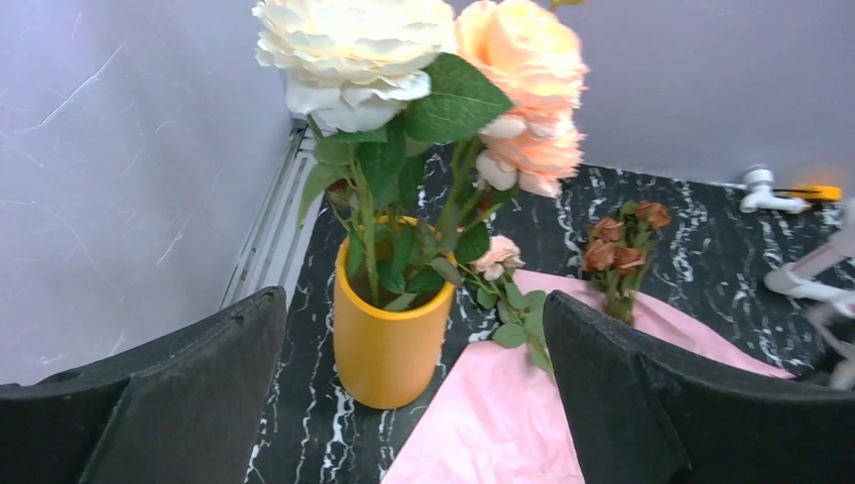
Q: Using a depth slice that isolates whichever of the long-stemmed peach artificial rose located at (517, 42) and the yellow vase is nearer, would the slice contain the yellow vase?
A: no
Q: If the camera's view of one object were obstructed by the other after lining them up, which would be getting obstructed, the green leaf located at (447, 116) or the yellow vase?
A: the yellow vase
Q: A person facing toward the camera: which side of the long-stemmed peach artificial rose located at (517, 42) is the yellow vase on for them, left or right?
A: right
Q: Which way would a fan aimed from the yellow vase at the long-stemmed peach artificial rose located at (517, 42) push the air, right or left as seen by the camera?
A: right
